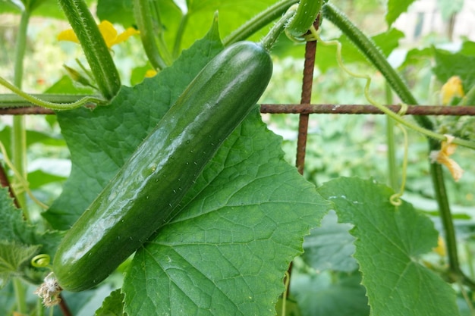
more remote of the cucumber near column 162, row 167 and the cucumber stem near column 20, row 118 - the cucumber stem
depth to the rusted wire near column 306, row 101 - 39.8cm
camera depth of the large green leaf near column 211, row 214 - 37.3cm
